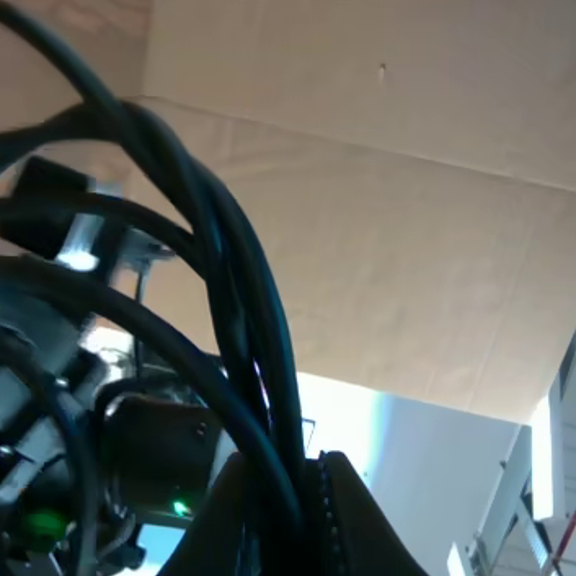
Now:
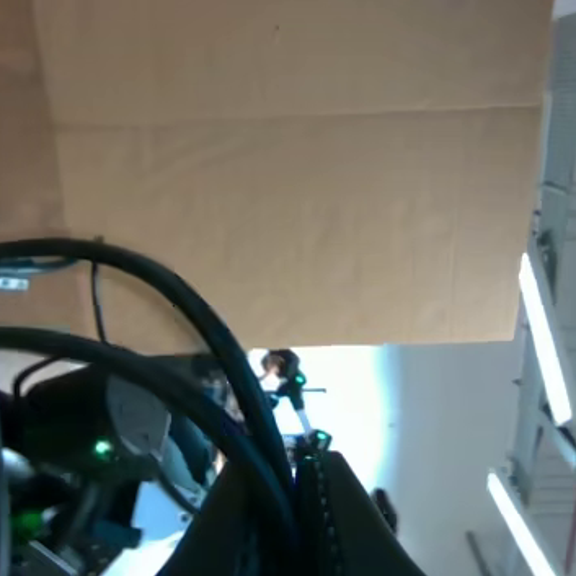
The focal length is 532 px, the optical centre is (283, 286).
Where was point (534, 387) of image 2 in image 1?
[520, 474]
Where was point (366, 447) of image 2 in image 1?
hidden
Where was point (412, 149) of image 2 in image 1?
[487, 211]
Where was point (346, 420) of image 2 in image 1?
hidden
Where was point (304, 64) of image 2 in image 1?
[404, 101]
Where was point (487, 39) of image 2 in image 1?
out of view
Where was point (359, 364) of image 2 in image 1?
[352, 404]
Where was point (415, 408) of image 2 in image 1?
[395, 462]
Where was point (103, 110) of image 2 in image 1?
[195, 93]
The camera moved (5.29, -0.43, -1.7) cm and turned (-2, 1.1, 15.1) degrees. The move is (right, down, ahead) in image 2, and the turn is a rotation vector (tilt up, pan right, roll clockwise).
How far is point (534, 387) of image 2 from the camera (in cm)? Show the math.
In image 1: (520, 474)
Lens distortion: small
With the camera's turn undone = (520, 474) rotated by (2, -1.1, -15.1) degrees = (543, 387)
Disparity in x = 543 − 534 = 9 px, too small to triangulate
Depth ≈ 364.3 cm
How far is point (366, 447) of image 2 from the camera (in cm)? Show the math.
In image 1: hidden, so can't triangulate
Depth ≈ 396.2 cm
